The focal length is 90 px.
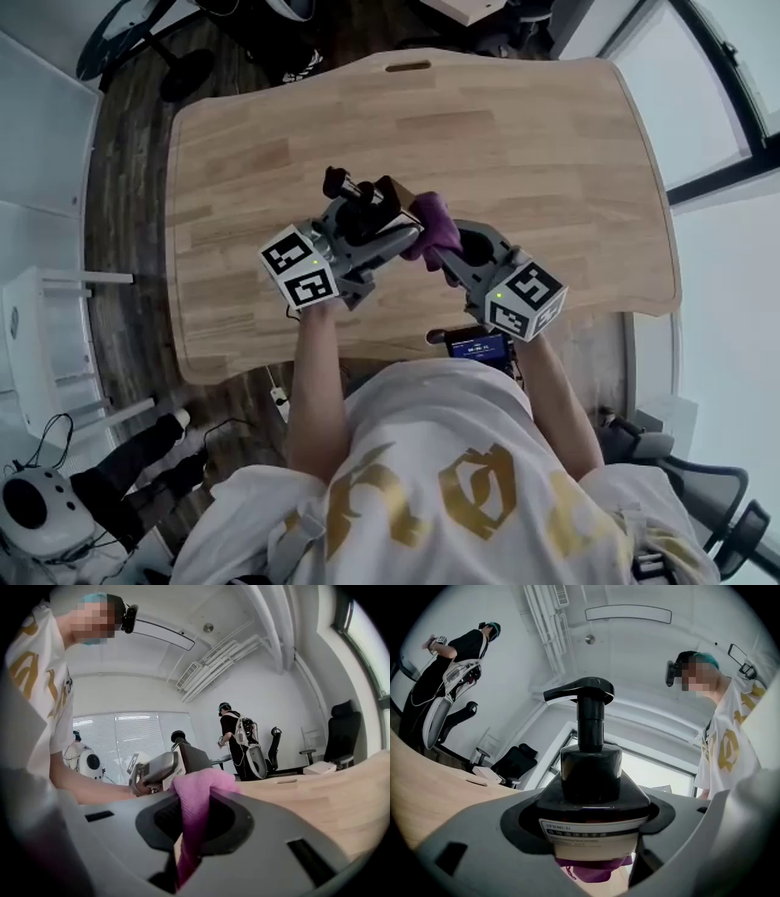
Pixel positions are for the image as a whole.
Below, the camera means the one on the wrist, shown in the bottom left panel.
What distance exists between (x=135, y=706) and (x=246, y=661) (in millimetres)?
2928

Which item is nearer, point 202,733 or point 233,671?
point 233,671

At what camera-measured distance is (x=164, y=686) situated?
2.611 metres

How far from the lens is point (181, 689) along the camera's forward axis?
9.587ft

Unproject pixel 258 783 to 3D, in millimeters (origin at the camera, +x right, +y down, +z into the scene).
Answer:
(368, 256, 472)

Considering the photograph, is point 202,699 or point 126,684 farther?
point 202,699

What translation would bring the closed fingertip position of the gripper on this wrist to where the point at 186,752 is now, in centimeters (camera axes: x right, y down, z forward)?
(-0.9, -3.6, 2.9)

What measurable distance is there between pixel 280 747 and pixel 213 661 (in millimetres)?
2355

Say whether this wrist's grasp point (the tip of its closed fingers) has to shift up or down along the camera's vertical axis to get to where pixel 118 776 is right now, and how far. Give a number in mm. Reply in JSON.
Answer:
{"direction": "down", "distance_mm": 670}

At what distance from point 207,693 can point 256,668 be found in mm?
1555

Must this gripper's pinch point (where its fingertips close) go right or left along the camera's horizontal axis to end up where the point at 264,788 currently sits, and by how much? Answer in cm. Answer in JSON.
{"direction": "right", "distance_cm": 36.4}

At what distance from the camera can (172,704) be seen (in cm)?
269.2

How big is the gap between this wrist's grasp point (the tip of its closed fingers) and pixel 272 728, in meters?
2.115

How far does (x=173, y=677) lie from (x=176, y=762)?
3.116 metres

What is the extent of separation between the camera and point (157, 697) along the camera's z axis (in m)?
2.406

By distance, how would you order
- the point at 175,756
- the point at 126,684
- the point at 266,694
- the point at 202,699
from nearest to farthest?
the point at 175,756 → the point at 266,694 → the point at 126,684 → the point at 202,699

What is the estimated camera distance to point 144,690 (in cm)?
219.3

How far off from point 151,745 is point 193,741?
49.49 inches

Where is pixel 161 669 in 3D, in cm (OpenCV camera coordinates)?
(-99.0, -201.4, 207.4)

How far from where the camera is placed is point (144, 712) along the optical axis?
84.24 inches

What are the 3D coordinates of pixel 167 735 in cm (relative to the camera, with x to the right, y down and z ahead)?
(-81.0, -14.6, 240.2)

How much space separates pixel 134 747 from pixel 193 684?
7.229 ft

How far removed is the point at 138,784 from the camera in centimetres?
15.4

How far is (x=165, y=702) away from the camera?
8.371 feet

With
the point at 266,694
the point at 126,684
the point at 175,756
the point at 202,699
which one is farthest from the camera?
the point at 202,699

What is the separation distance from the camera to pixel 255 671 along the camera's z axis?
1555 mm

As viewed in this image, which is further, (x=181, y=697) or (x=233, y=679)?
(x=181, y=697)
